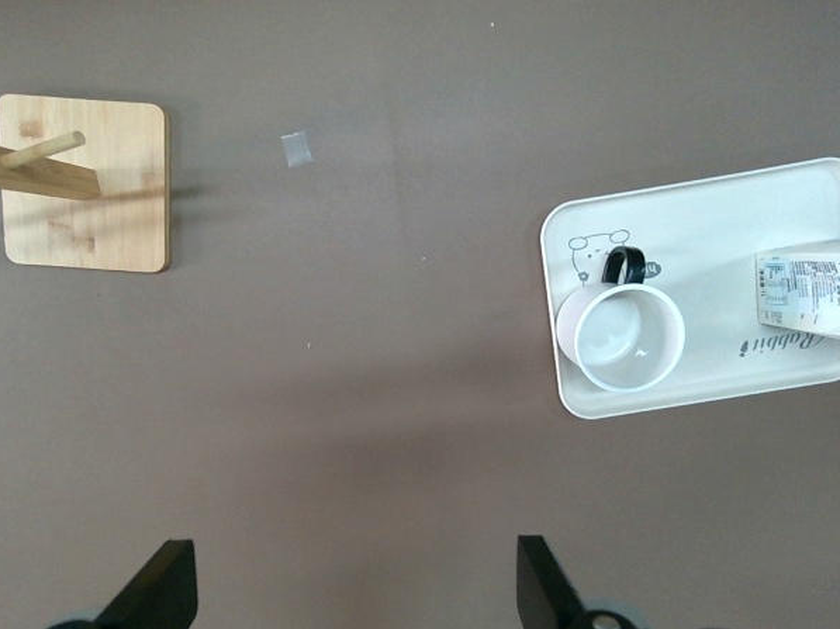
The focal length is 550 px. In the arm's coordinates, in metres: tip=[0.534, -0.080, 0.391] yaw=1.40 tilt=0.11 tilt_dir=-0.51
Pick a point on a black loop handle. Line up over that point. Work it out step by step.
Black loop handle: pixel (622, 253)
Where the gripper would land: (397, 332)
Offset right in the picture ~ 0.207 m
Offset up in the picture ~ 0.075 m
Picture right, in the arm's axes = (cos(yaw), sin(yaw)) = (cos(1.40), sin(1.40)) = (0.170, 0.985)
Picture up, in the arm's axes = (-sin(yaw), cos(yaw)) = (-0.985, 0.170)
Move = offset right * picture right + offset up * picture up = 0.207 * (0.170, 0.985) + 0.075 * (-0.985, 0.170) = (-0.039, 0.217) m
Target = tip + move = (0.534, -0.080) + (-0.039, 0.217) = (0.495, 0.137) m
Length of the move = sqrt((-0.039)**2 + 0.217**2) = 0.220 m
Lined up before moving (within 0.02 m)? 0.220 >= 0.02, so no
